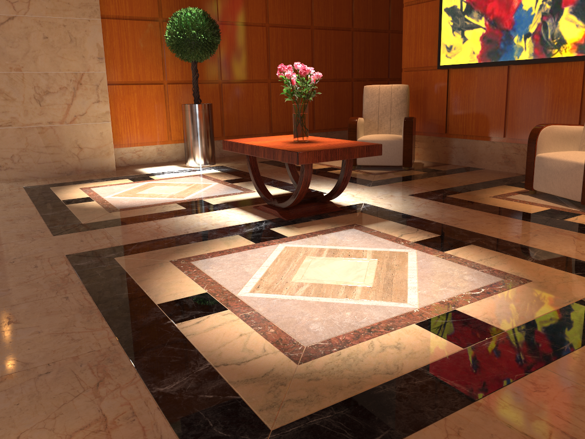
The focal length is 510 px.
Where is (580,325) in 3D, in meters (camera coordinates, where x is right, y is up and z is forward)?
(1.13, -0.49, 1.98)

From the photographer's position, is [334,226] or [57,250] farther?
[334,226]

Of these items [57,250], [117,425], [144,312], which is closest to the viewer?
[117,425]

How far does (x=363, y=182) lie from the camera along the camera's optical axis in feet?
16.8

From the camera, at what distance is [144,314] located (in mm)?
2177

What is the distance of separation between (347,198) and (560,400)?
9.65 ft

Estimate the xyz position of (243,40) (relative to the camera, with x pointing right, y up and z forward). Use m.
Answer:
(-0.70, 2.28, 7.28)

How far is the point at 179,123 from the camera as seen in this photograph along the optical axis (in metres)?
6.97

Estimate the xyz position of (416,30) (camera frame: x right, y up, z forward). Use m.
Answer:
(1.54, 2.10, 6.29)

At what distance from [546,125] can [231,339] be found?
345cm

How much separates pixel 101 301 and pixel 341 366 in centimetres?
120

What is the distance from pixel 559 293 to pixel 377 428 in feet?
4.34

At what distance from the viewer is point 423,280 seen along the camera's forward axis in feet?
8.14

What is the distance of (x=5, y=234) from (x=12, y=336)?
177 cm

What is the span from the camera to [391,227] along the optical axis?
3.43 meters

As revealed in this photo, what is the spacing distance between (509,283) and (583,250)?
0.77m

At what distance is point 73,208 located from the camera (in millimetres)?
4238

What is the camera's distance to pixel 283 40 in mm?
7623

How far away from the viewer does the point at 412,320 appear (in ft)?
6.73

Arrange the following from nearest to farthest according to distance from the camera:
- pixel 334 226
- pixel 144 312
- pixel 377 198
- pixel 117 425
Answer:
pixel 117 425 < pixel 144 312 < pixel 334 226 < pixel 377 198

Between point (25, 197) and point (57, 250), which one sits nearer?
point (57, 250)

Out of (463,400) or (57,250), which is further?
(57,250)

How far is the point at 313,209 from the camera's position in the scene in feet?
12.8
